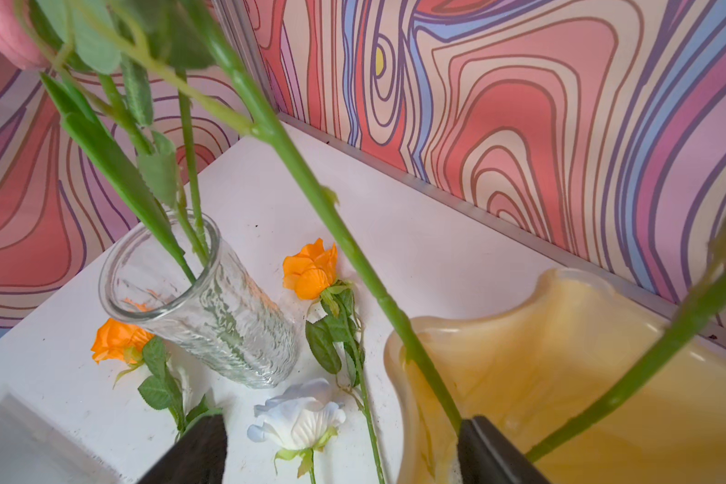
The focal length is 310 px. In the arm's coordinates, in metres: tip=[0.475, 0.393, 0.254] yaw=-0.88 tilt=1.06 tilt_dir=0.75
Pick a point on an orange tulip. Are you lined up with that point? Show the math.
Orange tulip: pixel (309, 267)
Going straight down, the gripper lands at: (374, 467)
Gap right in the picture ≈ -0.067 m
Gap up in the picture ≈ 0.180 m
Picture right, in the arm's axes = (cos(yaw), sin(yaw)) = (cos(-0.88), sin(-0.88)) = (0.637, -0.771)
Picture up, in the arm's axes = (-sin(yaw), cos(yaw)) = (0.771, 0.637)
Move = gap right × picture right + gap up × picture up = -0.067 × (0.637, -0.771) + 0.180 × (0.771, 0.637) = (0.096, 0.166) m
Goal = tip + move = (0.475, 0.393) + (0.096, 0.166) = (0.571, 0.559) m
Distance to move = √(0.096² + 0.166²) = 0.192 m
Lined up (within 0.02 m)? 0.192 ≥ 0.02, so no
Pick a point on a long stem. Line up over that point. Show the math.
Long stem: pixel (309, 451)
Going straight down, the gripper lands at: (374, 467)
Gap right in the picture ≈ -0.061 m
Gap up in the picture ≈ 0.011 m
Picture right, in the arm's axes = (cos(yaw), sin(yaw)) = (cos(-0.88), sin(-0.88)) = (0.637, -0.771)
Picture up, in the arm's axes = (-sin(yaw), cos(yaw)) = (0.771, 0.637)
Move = gap right × picture right + gap up × picture up = -0.061 × (0.637, -0.771) + 0.011 × (0.771, 0.637) = (-0.030, 0.054) m
Goal = tip + move = (0.475, 0.393) + (-0.030, 0.054) = (0.445, 0.447) m
Distance to move = √((-0.030)² + 0.054²) = 0.062 m
Lined up to begin with (within 0.02 m)? 0.062 ≥ 0.02, so no
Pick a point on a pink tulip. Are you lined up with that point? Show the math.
Pink tulip: pixel (19, 47)
Going straight down, the gripper lands at: (374, 467)
Gap right in the picture ≈ -0.148 m
Gap up in the picture ≈ 0.141 m
Picture right, in the arm's axes = (cos(yaw), sin(yaw)) = (cos(-0.88), sin(-0.88)) = (0.637, -0.771)
Picture up, in the arm's axes = (-sin(yaw), cos(yaw)) = (0.771, 0.637)
Move = gap right × picture right + gap up × picture up = -0.148 × (0.637, -0.771) + 0.141 × (0.771, 0.637) = (0.014, 0.204) m
Goal = tip + move = (0.475, 0.393) + (0.014, 0.204) = (0.489, 0.597) m
Distance to move = √(0.014² + 0.204²) = 0.204 m
Lined up (within 0.02 m)? 0.204 ≥ 0.02, so no
